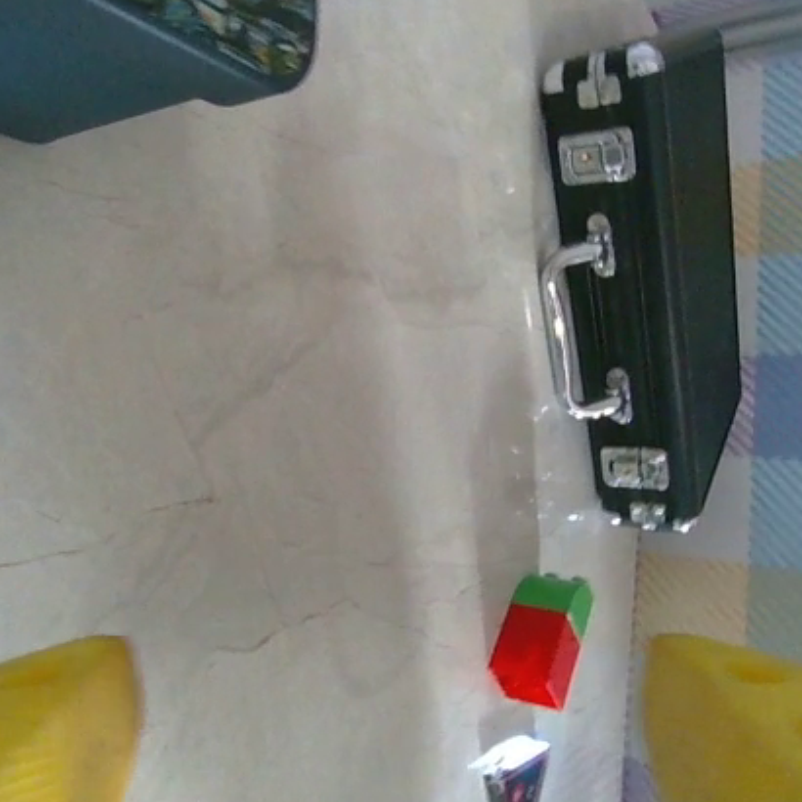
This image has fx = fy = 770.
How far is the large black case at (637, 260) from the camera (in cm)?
46.6
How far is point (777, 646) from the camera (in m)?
0.611
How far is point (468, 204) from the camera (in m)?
0.363
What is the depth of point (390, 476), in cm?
30.8
